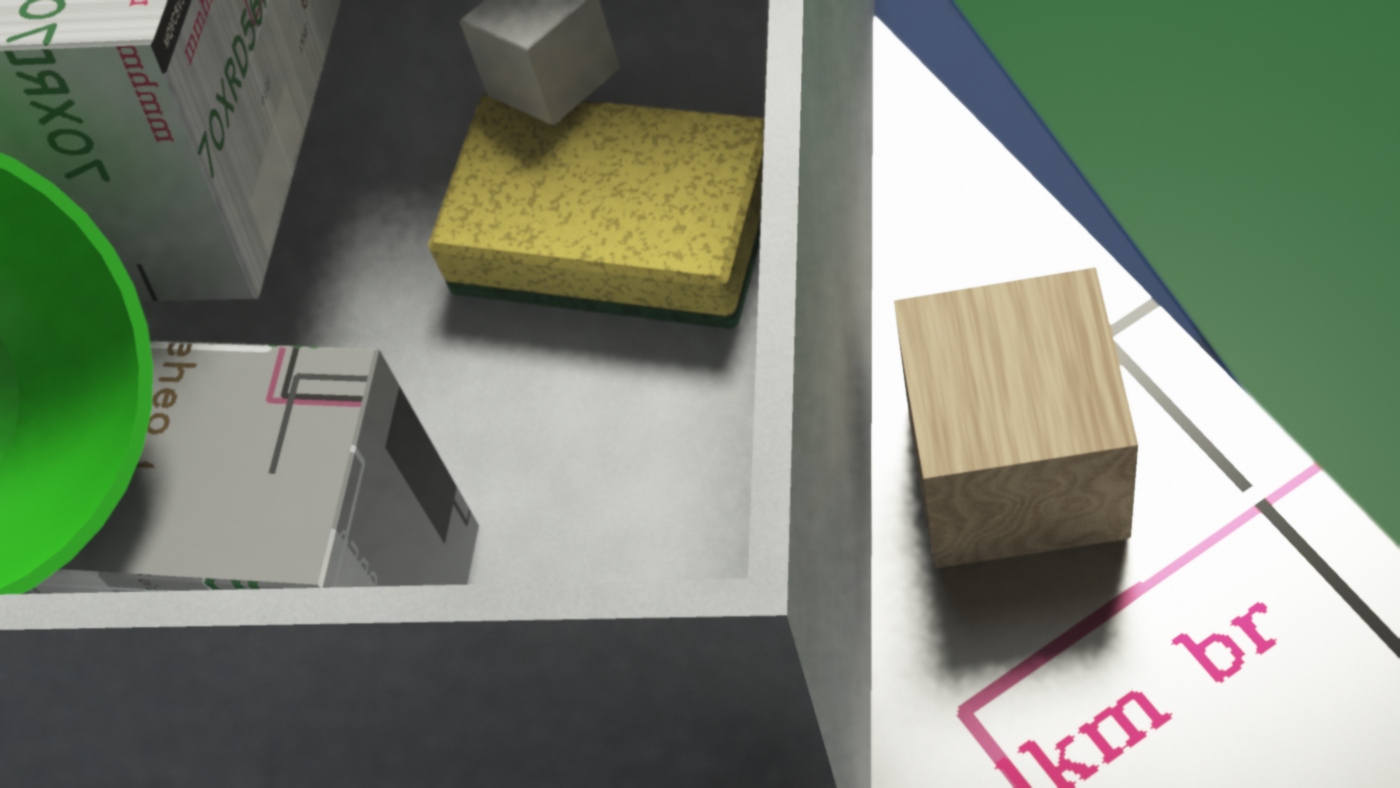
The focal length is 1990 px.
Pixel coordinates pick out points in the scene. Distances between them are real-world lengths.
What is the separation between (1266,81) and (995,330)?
1193 mm

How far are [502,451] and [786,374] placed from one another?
209mm

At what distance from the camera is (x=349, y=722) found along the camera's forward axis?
1.220 feet

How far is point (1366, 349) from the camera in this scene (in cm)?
145.3

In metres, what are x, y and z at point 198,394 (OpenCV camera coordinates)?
(-0.113, 0.000, 0.448)

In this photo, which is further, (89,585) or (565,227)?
(565,227)

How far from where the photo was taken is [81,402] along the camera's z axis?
1.453ft

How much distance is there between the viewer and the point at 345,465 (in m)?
0.433

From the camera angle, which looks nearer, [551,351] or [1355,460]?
[551,351]

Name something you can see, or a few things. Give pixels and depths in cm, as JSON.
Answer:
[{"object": "sponge", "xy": [606, 211], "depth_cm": 54.0}]

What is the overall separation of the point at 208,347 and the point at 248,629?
13.5 cm

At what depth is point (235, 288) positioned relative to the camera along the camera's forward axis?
1.577 ft

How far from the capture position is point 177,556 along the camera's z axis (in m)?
0.428

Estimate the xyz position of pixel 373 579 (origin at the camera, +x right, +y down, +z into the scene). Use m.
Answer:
(-0.074, 0.042, 0.450)

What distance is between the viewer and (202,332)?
22.52 inches

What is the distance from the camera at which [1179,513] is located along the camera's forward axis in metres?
0.501

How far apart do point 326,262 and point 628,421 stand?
0.109m

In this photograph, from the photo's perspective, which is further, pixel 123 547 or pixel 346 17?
pixel 346 17
